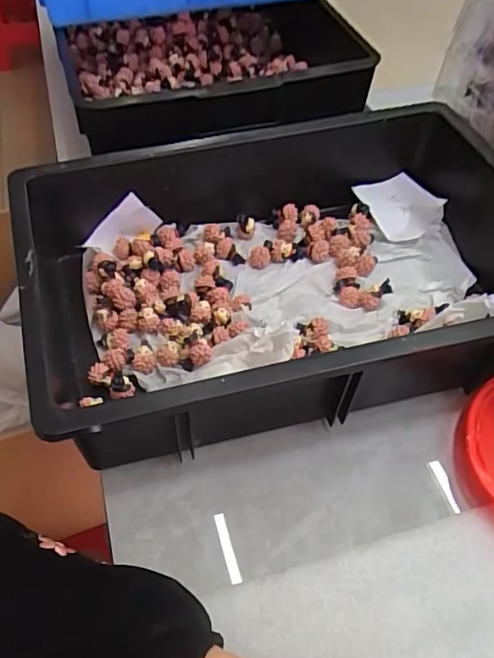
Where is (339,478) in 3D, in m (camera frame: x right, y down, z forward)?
(0.073, 0.127, 0.388)

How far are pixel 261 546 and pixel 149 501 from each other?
94 mm

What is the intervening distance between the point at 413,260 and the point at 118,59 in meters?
0.53

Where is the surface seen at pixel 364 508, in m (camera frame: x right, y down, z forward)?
(0.090, 0.145, 0.369)

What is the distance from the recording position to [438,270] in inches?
22.28

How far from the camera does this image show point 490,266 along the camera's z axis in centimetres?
61.3

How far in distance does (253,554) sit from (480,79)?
582 mm

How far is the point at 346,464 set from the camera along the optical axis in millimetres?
398

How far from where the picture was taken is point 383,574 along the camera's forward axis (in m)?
0.33

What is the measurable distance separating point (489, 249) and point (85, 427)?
1.615ft

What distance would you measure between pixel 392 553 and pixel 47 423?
0.848ft

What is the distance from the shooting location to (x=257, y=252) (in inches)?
22.06

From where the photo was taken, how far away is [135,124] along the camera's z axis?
27.11 inches

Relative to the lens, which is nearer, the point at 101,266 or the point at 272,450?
the point at 272,450

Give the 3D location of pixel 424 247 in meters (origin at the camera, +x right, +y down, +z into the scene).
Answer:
(0.185, -0.067, 0.592)

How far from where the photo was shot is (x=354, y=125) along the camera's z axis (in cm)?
60.9

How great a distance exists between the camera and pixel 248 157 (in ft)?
1.88

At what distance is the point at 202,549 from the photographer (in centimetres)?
33.3

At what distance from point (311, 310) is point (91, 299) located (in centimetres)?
21.7
